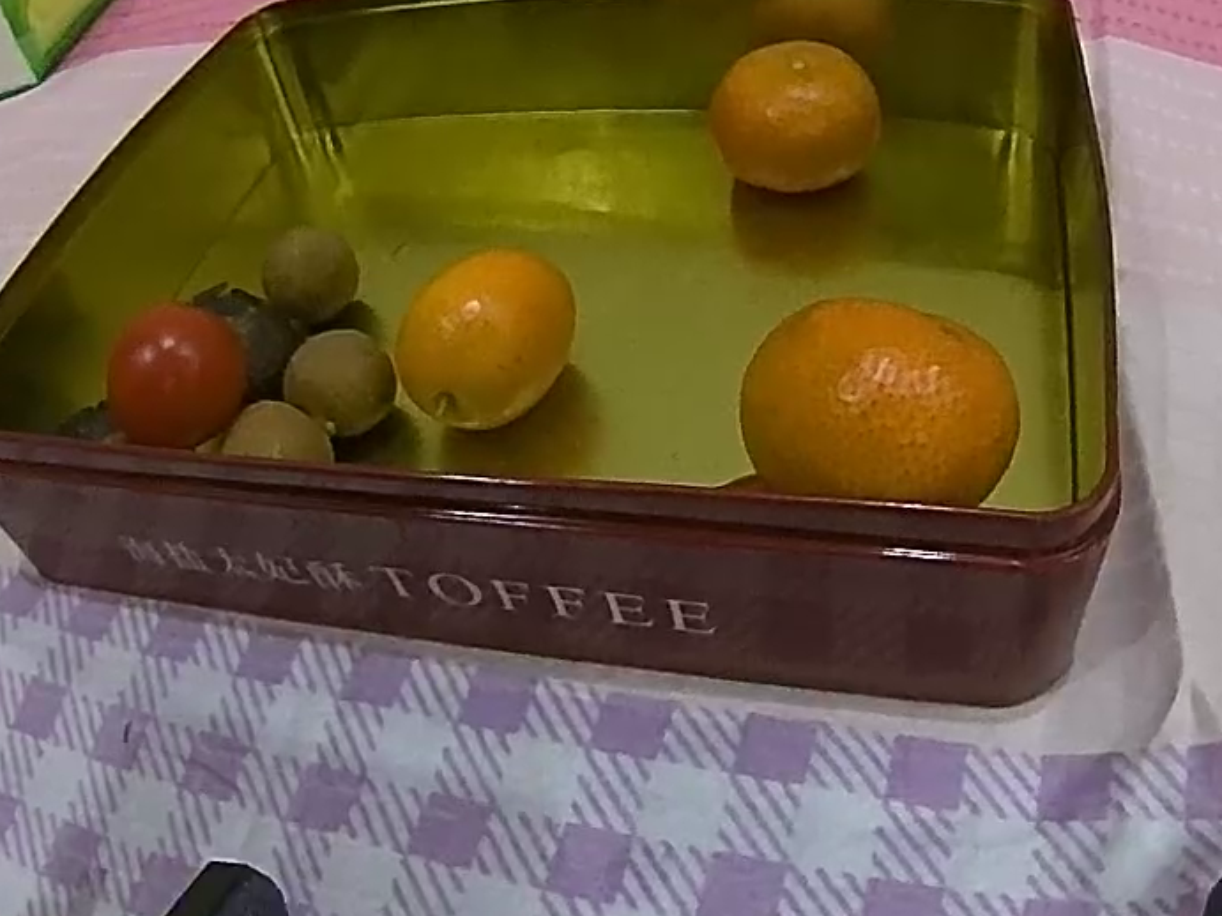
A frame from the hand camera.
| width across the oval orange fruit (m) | 0.040 |
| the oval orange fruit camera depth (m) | 0.209 |
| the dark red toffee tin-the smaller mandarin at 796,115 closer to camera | dark red toffee tin |
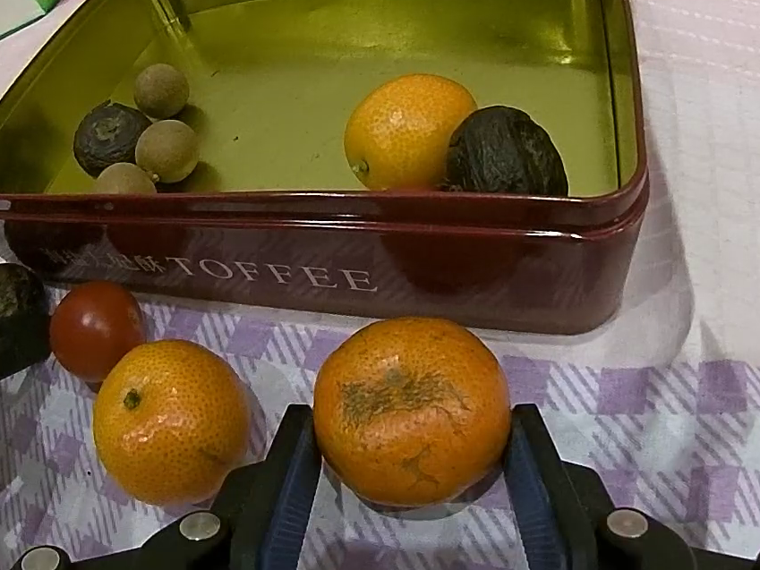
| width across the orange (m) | 0.040 |
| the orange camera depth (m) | 0.103 |
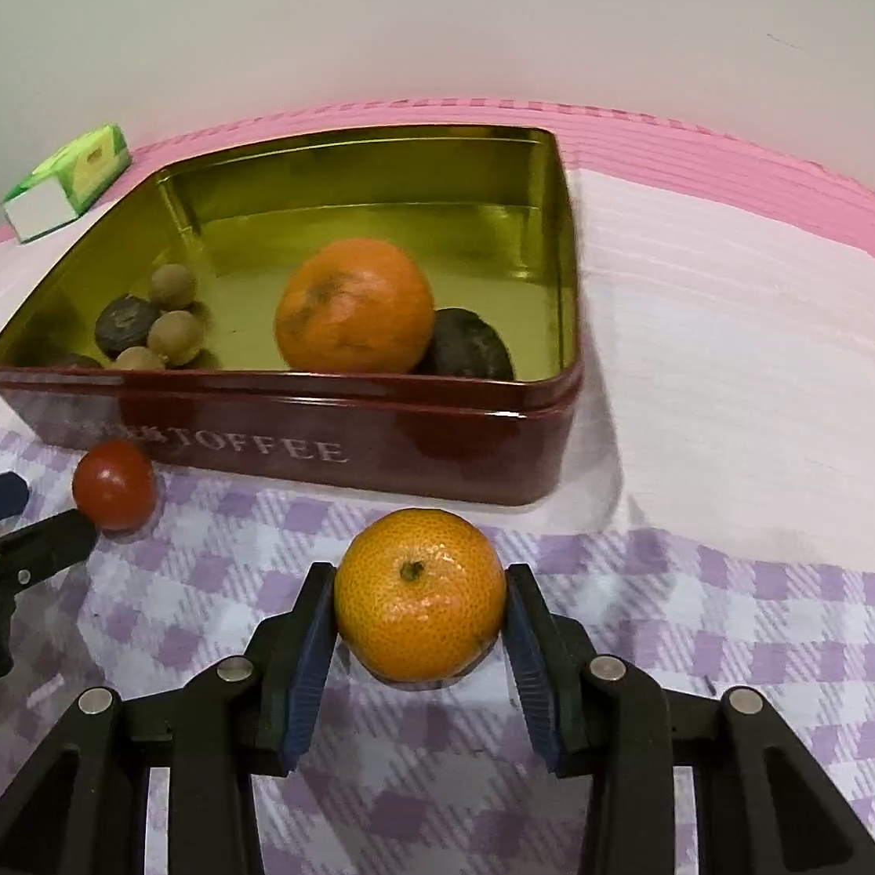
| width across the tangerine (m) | 0.038 |
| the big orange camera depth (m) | 0.106 |
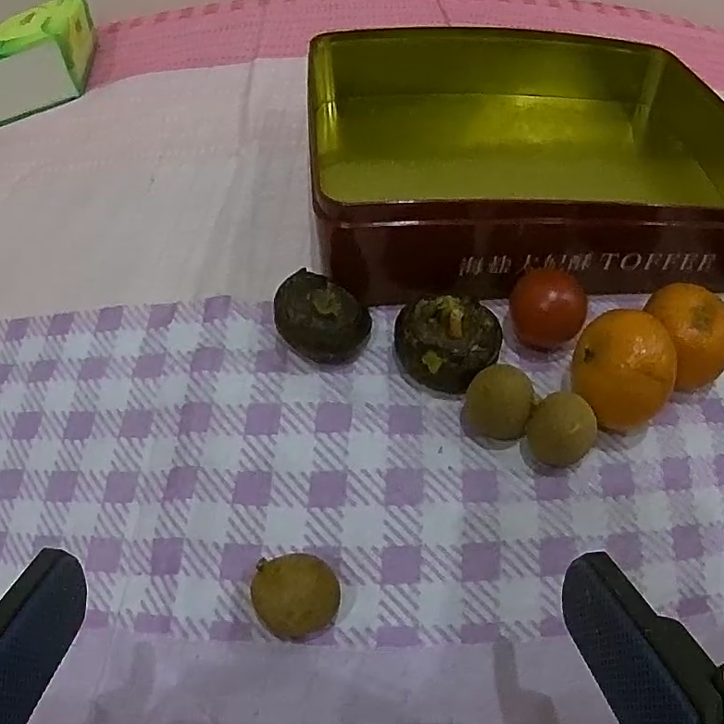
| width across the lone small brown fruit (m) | 0.027 |
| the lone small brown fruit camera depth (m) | 0.153 |
